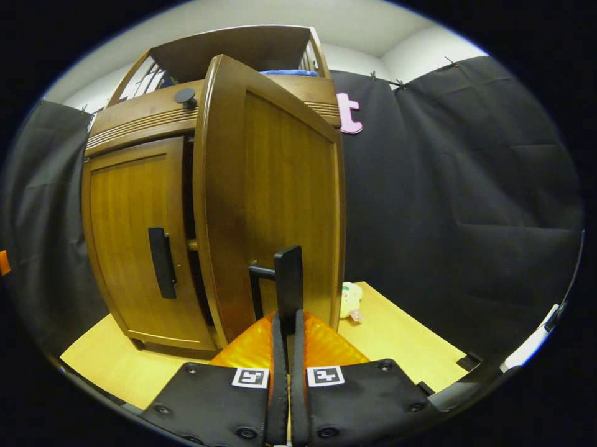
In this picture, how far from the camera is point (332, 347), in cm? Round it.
Roughly 8 centimetres
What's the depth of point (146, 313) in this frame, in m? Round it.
Roughly 0.31 metres
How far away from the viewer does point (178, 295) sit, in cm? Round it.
Roughly 32 centimetres
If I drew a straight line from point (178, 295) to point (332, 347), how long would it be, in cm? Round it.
Roughly 36 centimetres
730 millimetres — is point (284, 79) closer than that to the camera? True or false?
True
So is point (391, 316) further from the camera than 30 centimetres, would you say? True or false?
True
